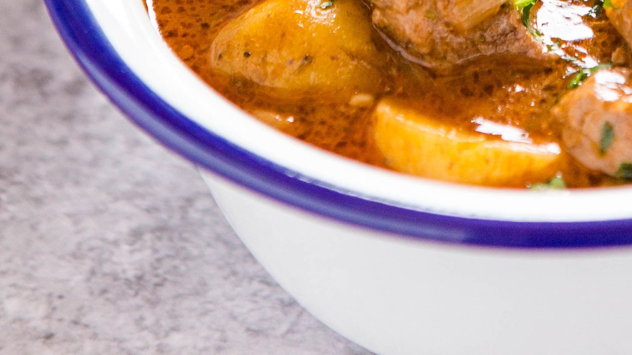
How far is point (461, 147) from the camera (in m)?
0.358
